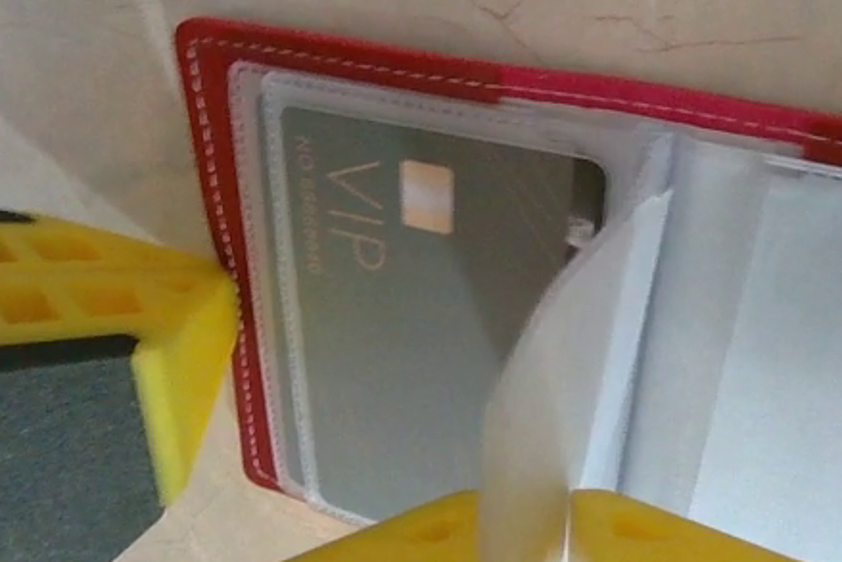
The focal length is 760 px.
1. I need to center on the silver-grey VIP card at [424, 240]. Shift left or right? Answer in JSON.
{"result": "left"}
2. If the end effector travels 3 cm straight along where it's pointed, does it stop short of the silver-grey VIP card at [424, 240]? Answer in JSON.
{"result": true}
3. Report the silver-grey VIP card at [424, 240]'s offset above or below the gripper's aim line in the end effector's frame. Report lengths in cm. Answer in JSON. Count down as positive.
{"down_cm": -1.9}
